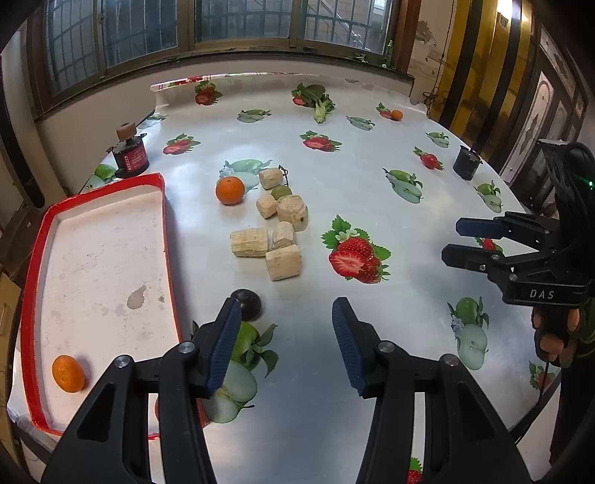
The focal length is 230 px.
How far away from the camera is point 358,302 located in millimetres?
210

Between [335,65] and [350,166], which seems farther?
[335,65]

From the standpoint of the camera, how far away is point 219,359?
3.08 inches

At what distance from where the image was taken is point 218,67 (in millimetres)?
970

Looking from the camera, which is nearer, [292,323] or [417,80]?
[292,323]

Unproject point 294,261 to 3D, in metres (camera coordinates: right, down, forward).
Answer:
(0.007, 0.015, 0.207)

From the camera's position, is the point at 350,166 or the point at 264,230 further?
the point at 350,166

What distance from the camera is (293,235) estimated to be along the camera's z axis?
0.763 feet

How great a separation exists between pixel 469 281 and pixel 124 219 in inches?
18.22

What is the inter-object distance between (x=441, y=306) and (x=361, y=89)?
63.9 cm

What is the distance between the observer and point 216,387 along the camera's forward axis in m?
0.069

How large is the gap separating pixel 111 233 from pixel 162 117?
403mm

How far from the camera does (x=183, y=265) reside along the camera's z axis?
0.222 m

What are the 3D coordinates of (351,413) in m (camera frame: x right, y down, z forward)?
(0.053, 0.138, 0.144)

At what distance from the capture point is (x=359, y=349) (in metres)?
0.077

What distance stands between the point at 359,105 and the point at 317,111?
0.212 metres

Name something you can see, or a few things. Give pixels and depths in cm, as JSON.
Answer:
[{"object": "red cherry-sized fruit", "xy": [428, 160], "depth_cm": 38.9}, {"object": "dark plum", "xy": [246, 304], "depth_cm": 18.2}, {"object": "red-rimmed tray", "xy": [105, 267], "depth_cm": 20.0}, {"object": "green fruit", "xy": [281, 193], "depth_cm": 26.8}, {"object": "fruit-print worktop", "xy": [372, 209], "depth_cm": 29.5}]

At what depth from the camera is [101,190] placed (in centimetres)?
23.8
